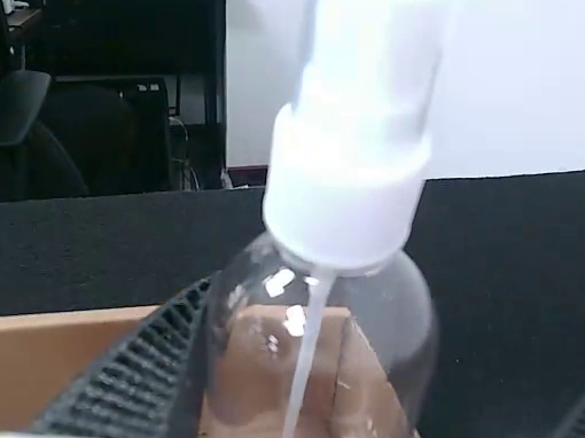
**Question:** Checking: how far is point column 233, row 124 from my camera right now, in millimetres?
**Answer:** 1666

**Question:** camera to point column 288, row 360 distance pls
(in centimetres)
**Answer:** 10.6

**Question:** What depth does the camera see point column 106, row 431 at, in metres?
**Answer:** 0.082

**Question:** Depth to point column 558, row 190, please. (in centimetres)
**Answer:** 31.1

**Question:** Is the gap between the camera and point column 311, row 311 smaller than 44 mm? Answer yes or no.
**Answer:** No.

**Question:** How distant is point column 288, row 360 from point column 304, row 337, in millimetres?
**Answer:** 7

